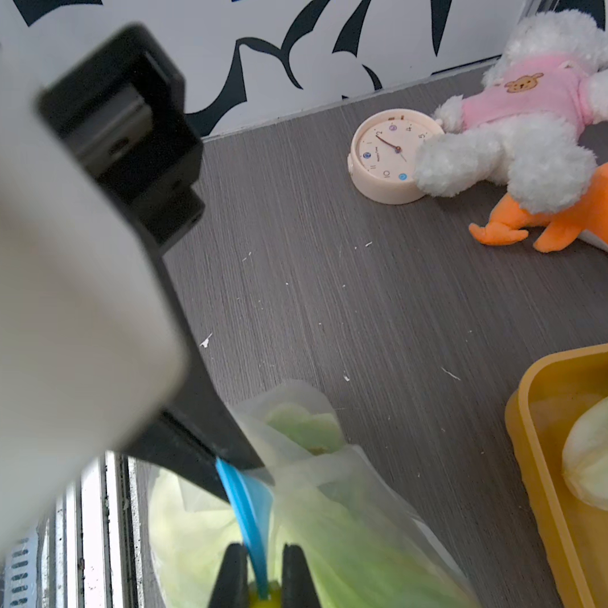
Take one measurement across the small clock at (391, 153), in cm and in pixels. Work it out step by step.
Real size ≈ 13.3 cm
Opposite edges: (377, 201), (405, 109)
Size in the image = sqrt((405 - 377)^2 + (201 - 109)^2) = 96 px
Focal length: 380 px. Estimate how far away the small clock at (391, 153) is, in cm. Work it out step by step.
Distance = focal length * real size / size in the image = 380 * 13.3 / 96 = 52.6 cm
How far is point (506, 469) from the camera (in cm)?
39.1
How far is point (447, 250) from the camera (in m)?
0.485
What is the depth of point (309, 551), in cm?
11.5
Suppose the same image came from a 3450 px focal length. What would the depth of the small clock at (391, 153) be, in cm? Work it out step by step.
Distance = focal length * real size / size in the image = 3450 * 13.3 / 96 = 478.0 cm
